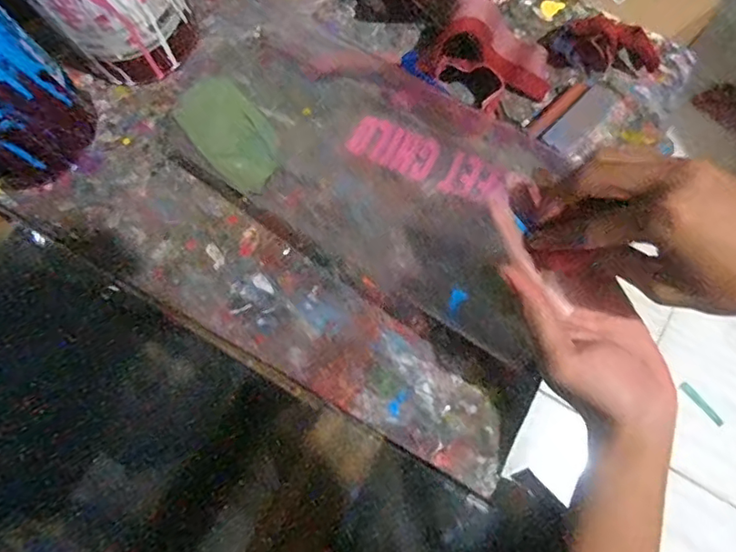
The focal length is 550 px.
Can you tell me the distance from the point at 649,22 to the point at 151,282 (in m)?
1.443

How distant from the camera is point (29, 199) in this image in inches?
18.45

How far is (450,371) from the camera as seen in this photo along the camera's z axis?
41.7cm

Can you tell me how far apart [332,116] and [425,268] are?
0.158 metres

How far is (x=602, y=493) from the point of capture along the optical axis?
31.2cm

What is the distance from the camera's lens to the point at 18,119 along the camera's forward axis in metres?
0.401

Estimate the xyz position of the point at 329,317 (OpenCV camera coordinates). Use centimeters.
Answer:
(-2.9, 3.1, 43.1)

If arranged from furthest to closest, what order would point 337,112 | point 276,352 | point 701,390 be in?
1. point 701,390
2. point 337,112
3. point 276,352

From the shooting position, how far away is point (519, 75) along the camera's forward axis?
0.456 meters

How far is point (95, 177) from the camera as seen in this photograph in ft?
1.547

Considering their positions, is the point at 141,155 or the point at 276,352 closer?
the point at 276,352

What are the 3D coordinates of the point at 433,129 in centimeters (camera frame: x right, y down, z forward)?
(5.7, -12.7, 45.8)

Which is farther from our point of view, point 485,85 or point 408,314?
point 485,85

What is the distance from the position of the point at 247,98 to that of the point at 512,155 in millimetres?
237

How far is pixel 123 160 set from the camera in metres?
0.474

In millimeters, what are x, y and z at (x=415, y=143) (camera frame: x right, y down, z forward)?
(40, -114, 455)

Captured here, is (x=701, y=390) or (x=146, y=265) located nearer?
(x=146, y=265)

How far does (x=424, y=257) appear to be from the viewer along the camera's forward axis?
43.4cm

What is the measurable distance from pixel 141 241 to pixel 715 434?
1030mm

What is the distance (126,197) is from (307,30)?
22.0cm

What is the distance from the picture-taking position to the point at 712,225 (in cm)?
24.8

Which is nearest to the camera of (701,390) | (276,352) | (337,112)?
(276,352)

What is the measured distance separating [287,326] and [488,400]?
0.528ft
